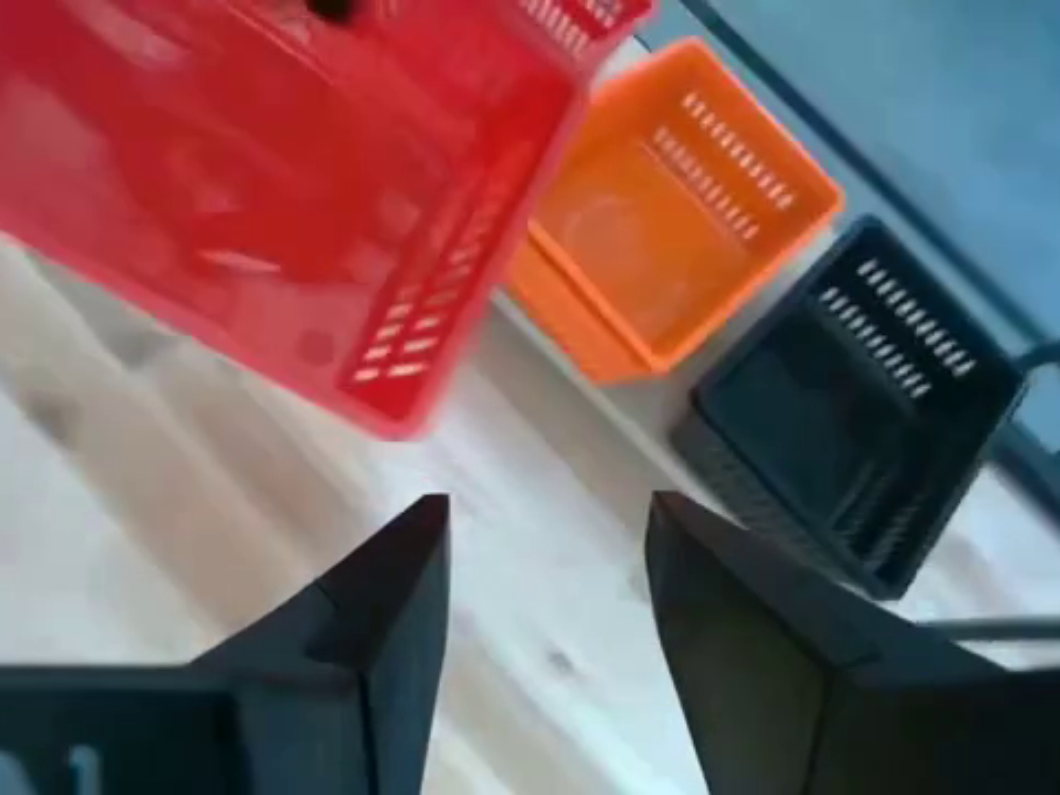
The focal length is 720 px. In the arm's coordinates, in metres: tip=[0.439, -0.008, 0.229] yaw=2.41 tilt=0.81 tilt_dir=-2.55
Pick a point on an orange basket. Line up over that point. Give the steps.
Orange basket: pixel (692, 197)
Where the gripper would land: (378, 648)
Offset right in the image ≈ 0.146 m
Offset up in the image ≈ 0.225 m
Image right, in the arm's axes = (cos(yaw), sin(yaw)) = (cos(2.41), sin(2.41)) = (-0.744, 0.668)
Image up, in the arm's axes = (-sin(yaw), cos(yaw)) = (-0.668, -0.744)
Move = offset right × image right + offset up × image up = 0.146 × (-0.744, 0.668) + 0.225 × (-0.668, -0.744) = (-0.259, -0.070) m
New position = tip + move = (0.439, -0.008) + (-0.259, -0.070) = (0.180, -0.078) m
Length of the move = √((-0.259)² + (-0.070)²) = 0.268 m
Lined up to begin with (within 0.02 m)? 0.268 ≥ 0.02, so no
